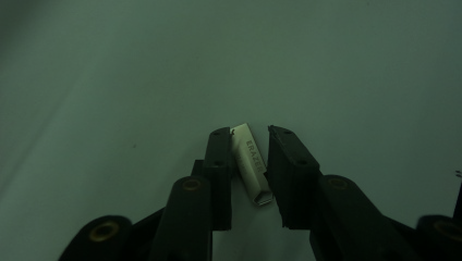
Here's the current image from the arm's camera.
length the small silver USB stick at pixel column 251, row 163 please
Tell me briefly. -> I'd say 3.9 centimetres.
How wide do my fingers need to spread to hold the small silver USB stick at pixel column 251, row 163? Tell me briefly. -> Maybe 1.0 centimetres.
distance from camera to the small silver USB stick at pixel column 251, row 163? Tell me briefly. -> 9.4 centimetres.
